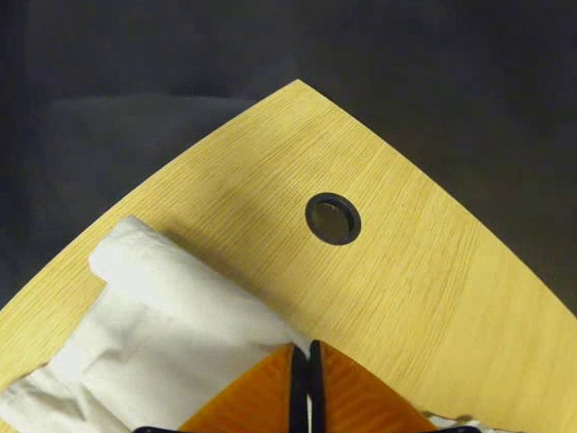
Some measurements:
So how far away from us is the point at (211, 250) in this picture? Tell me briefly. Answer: The point at (211, 250) is at a depth of 25.6 cm.
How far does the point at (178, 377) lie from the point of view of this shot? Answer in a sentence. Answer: Along the camera's viewing axis, the point at (178, 377) is 16.3 cm out.
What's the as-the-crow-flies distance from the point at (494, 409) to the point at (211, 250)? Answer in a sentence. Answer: The vector from the point at (494, 409) to the point at (211, 250) has a length of 35.1 cm.
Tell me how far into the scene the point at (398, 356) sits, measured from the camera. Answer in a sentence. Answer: The point at (398, 356) has a depth from the camera of 24.7 cm.
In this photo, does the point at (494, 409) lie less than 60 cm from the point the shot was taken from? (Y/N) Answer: Y.
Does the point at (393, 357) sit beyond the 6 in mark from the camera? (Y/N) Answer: Y.
